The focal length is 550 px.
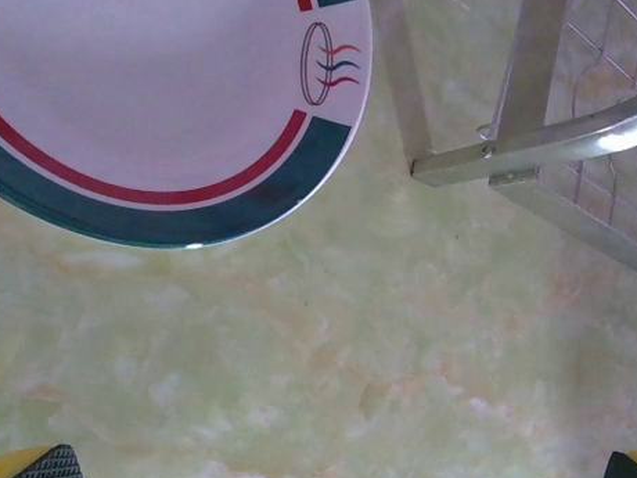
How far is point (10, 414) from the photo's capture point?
0.21 metres

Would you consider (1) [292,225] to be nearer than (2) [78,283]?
No

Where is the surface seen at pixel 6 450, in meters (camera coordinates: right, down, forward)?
(-0.120, 0.082, 0.207)

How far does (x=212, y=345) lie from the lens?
249mm

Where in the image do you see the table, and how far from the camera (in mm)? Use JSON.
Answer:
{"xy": [351, 356], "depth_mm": 286}

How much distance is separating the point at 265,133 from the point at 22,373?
0.470ft

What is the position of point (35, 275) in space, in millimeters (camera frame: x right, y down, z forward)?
(-111, 14, 216)

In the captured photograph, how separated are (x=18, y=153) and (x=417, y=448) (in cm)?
24.7

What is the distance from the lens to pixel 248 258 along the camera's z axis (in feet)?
0.85

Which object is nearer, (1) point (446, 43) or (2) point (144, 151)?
(2) point (144, 151)

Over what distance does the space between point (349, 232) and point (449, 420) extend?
0.13m

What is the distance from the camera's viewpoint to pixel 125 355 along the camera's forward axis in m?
0.23

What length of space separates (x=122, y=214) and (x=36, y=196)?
3.0 centimetres

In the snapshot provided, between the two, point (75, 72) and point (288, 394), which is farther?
point (288, 394)

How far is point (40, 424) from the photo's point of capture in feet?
0.70

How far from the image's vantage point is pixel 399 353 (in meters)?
0.30

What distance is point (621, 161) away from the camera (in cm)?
41.3

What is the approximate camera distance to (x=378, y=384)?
0.29m

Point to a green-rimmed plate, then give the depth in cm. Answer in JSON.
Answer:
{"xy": [129, 65], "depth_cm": 23.3}
